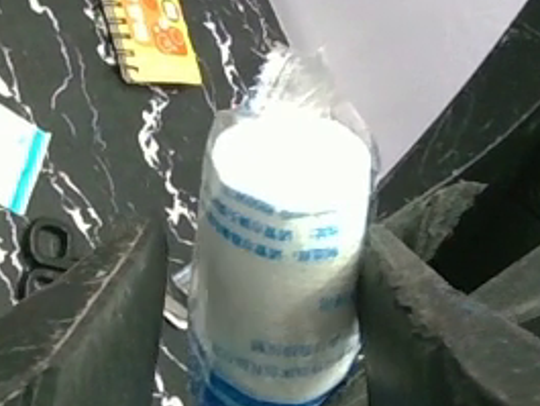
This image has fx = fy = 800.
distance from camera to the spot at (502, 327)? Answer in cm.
9.8 centimeters
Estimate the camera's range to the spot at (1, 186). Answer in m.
0.463 meters
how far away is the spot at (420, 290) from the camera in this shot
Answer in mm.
109 millimeters
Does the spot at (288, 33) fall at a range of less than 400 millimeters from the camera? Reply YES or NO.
NO
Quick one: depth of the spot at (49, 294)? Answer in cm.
10.7 centimeters
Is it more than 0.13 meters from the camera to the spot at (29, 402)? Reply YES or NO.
NO
